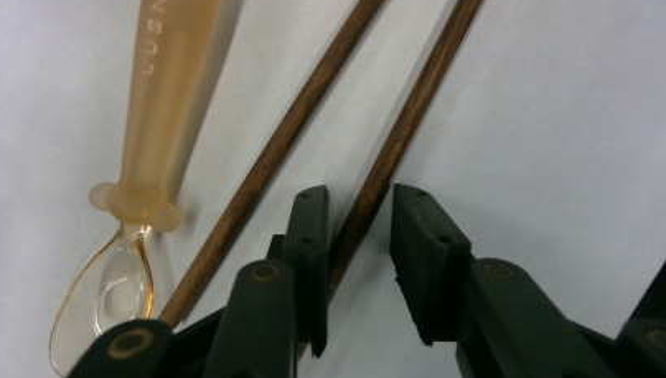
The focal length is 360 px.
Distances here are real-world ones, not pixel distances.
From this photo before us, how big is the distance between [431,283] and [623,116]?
8.3 cm

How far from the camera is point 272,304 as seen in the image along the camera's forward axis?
61mm

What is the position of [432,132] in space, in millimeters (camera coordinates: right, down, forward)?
(29, -16, 104)

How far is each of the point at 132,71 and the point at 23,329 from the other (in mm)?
101

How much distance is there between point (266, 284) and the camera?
0.217 feet

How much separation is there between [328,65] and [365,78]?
0.011 meters

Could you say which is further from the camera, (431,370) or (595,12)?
(431,370)

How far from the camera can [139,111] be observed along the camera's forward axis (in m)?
0.100

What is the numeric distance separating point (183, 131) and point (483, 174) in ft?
0.293

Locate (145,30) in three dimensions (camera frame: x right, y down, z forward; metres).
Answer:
(-0.050, -0.042, 0.095)

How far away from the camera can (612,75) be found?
9.8 cm

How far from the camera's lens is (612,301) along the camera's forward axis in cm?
10.9

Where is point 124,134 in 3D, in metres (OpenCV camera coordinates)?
(-0.061, -0.016, 0.103)

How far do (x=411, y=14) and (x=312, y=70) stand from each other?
3.1cm

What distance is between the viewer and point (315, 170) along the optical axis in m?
0.109

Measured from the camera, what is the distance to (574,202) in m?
0.105

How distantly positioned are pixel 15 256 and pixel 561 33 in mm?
184

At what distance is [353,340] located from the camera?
0.117 m

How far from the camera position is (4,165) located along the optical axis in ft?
0.376
